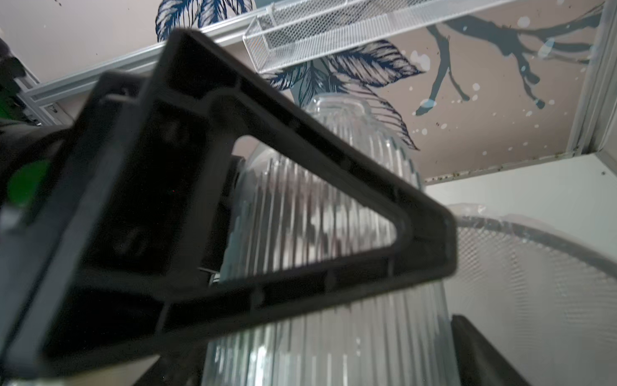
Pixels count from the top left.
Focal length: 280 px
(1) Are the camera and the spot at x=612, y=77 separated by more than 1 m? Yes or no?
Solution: no
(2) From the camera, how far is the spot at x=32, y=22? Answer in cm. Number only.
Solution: 50.3
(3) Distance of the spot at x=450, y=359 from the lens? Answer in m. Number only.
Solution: 0.080
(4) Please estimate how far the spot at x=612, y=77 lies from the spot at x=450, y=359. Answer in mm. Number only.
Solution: 629
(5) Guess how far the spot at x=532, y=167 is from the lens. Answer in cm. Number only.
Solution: 51.0
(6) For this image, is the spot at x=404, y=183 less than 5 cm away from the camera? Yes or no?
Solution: no
